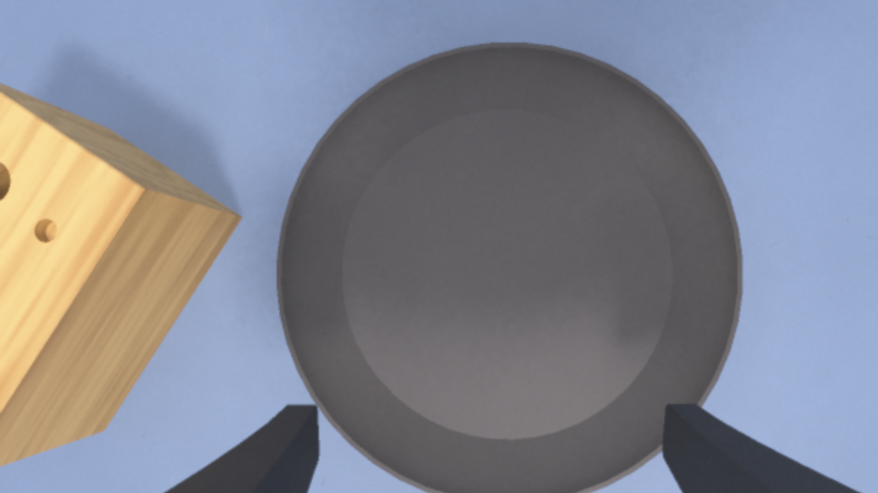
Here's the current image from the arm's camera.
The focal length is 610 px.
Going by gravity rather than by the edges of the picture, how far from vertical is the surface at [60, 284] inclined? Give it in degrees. 90
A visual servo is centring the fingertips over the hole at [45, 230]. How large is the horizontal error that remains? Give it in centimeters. 12.1
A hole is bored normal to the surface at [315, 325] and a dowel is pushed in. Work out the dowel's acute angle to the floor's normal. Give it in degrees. 27
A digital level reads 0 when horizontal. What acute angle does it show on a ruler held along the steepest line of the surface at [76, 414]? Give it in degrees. 90
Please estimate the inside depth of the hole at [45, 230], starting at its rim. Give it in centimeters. 0.4
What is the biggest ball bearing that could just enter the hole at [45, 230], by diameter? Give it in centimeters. 0.6
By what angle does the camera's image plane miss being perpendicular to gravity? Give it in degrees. 8
